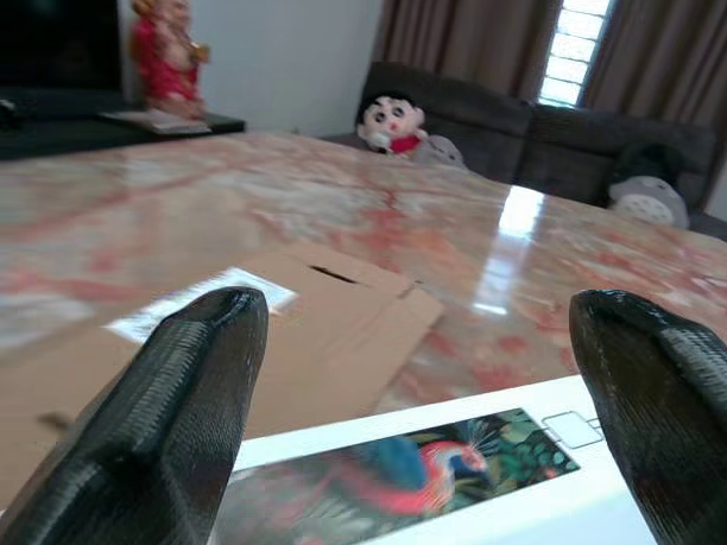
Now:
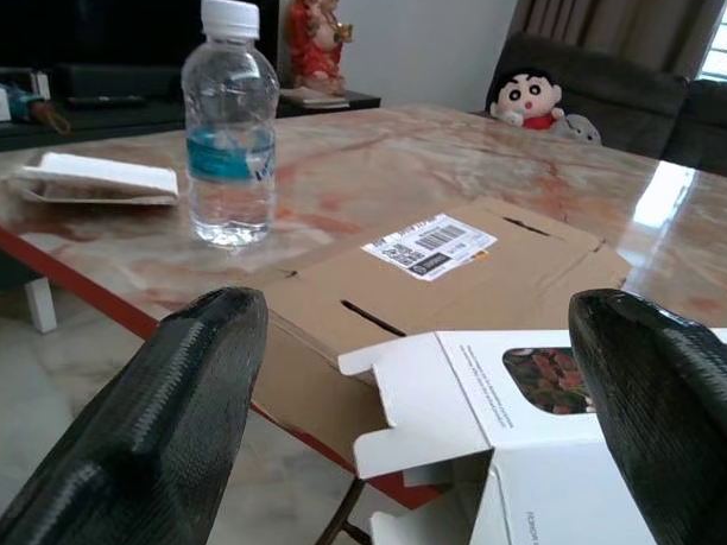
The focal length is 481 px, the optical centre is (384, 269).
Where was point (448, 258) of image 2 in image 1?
hidden
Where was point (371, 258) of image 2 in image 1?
[112, 340]
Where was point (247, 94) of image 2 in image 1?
out of view
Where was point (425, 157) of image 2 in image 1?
[251, 193]
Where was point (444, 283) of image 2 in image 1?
hidden
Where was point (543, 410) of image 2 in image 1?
out of view
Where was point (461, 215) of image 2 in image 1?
[256, 267]
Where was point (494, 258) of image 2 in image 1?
[281, 319]
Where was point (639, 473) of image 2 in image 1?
on the gripper
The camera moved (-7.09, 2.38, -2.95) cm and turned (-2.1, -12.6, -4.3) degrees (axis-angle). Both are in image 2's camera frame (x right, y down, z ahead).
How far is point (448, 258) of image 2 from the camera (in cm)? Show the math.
Match in image 1: hidden, so can't triangulate
Estimated depth ≈ 30.4 cm
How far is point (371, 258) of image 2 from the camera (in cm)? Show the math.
Match in image 1: (112, 340)
Lens distortion: small
Without the rotation = (112, 340) rotated by (2.1, 12.6, 4.3) degrees = (235, 302)
Disparity in x = 235 - 371 = -136 px
Pixels from centre = 235 - 384 = -149 px
Depth = (focal length * move right - pixels from centre * move ahead) / disparity = (481 * (-7.09) - (-149) * (-2.95)) / (-136) = (-3410.29 - 439.55) / (-136) = -3849.84 / (-136) = 28.3 cm
